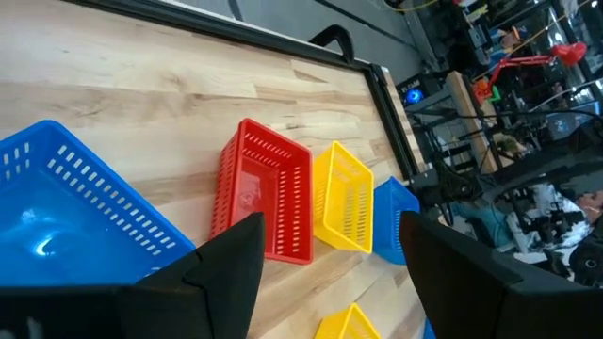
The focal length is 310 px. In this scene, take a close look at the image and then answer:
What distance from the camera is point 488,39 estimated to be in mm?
3502

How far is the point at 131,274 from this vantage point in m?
0.28

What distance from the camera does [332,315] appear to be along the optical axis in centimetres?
41.6

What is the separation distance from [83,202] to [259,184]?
0.20m

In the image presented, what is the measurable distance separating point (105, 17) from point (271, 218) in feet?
0.99

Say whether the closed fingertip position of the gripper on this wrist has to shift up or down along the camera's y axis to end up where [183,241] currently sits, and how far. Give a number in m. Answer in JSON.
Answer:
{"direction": "down", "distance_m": 0.039}

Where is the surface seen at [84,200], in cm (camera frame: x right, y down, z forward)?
(-19.0, 2.4, 26.1)

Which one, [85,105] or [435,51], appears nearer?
[85,105]

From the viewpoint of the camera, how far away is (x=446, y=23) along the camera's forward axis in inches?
155.94

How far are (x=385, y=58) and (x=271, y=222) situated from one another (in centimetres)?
344.9

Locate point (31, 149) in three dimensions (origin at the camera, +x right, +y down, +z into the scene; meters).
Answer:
(-0.203, -0.017, 0.224)

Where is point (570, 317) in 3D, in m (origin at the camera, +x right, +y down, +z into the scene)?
(0.039, 0.022, 0.045)

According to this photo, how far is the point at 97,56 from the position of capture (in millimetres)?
315

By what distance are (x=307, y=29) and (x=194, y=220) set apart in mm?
2320

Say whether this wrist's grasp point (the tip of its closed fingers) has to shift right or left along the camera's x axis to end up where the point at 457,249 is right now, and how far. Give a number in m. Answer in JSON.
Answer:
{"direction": "right", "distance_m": 0.027}

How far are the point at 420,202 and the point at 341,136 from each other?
29.6 centimetres

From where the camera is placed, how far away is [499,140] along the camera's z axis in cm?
188.7

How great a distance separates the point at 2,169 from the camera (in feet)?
0.71

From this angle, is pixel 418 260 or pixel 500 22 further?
pixel 500 22

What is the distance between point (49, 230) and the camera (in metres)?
0.24

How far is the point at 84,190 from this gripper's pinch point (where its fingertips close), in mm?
241

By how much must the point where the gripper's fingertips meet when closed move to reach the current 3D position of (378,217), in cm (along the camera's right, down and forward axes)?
(12.8, 6.6, 46.2)

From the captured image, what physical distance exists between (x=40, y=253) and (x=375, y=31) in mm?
3779

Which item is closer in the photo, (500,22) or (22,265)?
(22,265)

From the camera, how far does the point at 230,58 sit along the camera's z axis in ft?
1.50

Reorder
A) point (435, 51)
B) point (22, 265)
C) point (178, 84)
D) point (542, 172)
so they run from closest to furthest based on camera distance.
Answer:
point (22, 265) < point (178, 84) < point (542, 172) < point (435, 51)

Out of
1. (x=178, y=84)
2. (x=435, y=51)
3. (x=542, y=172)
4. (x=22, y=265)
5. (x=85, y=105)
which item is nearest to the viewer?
(x=22, y=265)
